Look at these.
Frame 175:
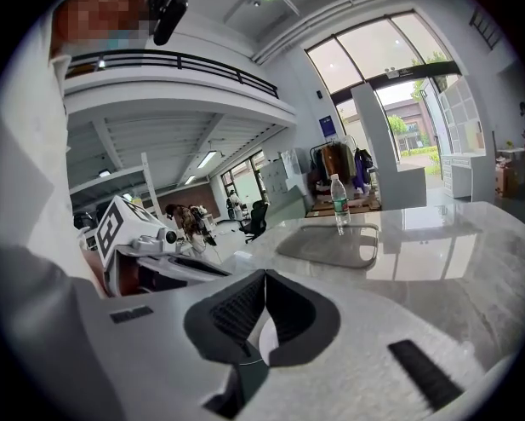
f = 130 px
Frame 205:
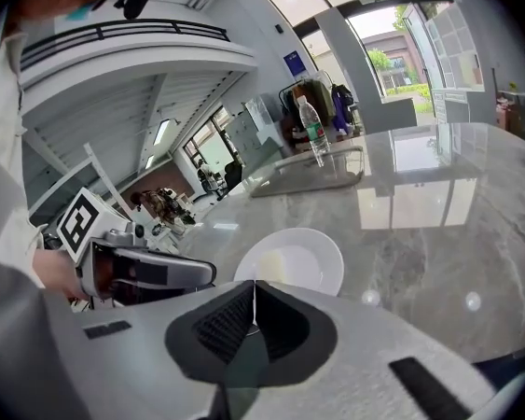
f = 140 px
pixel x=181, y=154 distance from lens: 4.4 m.
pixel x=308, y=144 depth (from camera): 2.5 m.
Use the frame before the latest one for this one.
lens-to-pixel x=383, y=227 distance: 0.4 m.
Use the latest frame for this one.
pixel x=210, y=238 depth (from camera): 0.4 m.
